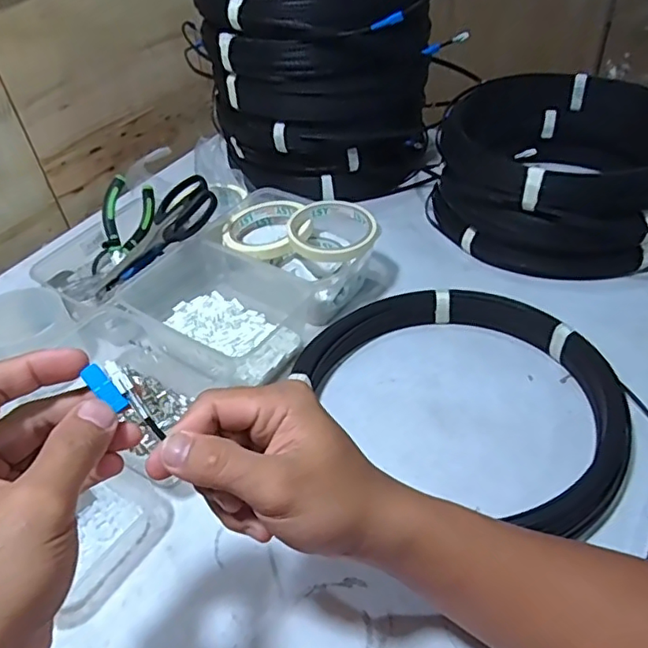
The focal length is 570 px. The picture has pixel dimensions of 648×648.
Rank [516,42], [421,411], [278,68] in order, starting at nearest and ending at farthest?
1. [421,411]
2. [278,68]
3. [516,42]

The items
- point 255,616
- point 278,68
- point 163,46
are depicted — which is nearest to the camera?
point 255,616

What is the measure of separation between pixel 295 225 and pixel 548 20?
3.104ft

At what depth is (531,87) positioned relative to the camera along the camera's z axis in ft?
2.442

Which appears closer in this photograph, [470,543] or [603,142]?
[470,543]

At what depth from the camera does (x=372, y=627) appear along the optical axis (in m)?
0.382

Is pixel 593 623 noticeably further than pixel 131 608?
No

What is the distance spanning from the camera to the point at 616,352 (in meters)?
0.514

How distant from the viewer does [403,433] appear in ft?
1.652

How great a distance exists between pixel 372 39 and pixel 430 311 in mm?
290

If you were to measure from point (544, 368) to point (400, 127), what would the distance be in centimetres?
36.1

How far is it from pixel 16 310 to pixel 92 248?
0.109 meters

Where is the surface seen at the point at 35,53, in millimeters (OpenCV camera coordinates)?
(-390, -364, 813)

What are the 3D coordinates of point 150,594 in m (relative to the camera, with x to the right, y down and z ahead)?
(-0.130, 0.204, 0.416)

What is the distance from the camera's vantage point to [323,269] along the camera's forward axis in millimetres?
609

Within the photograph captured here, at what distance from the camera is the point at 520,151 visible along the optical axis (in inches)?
30.38

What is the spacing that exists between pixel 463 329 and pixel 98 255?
0.409 meters

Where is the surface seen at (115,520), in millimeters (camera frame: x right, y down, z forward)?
(-171, 162, 460)

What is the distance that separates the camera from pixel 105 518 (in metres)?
0.463

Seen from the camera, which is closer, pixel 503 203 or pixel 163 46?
pixel 503 203

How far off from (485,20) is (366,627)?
51.52 inches

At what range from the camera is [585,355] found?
50.7cm

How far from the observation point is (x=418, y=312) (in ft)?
1.946
